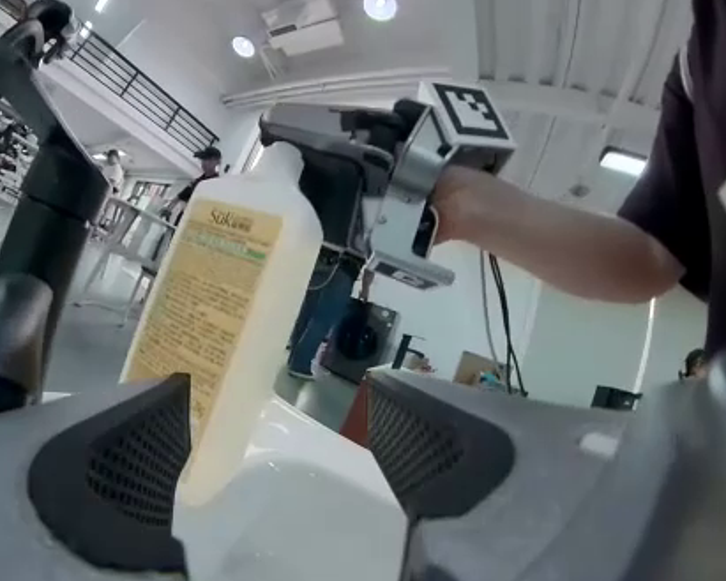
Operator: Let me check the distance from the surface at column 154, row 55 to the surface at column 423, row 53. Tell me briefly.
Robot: They're about 5.68m apart.
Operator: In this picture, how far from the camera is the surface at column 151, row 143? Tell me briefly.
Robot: Around 3.76m.
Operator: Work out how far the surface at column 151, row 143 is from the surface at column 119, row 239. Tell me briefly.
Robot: That's roughly 4.56m.
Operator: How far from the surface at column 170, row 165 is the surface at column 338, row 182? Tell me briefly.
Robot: About 6.83m.
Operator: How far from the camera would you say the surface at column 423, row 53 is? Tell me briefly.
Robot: 3.86m or so.
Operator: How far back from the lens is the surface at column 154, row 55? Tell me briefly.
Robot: Looks like 3.15m.
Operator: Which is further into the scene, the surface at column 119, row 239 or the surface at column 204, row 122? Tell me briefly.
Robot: That would be the surface at column 204, row 122.
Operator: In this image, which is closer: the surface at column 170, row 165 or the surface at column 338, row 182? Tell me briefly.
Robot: The surface at column 338, row 182 is closer.
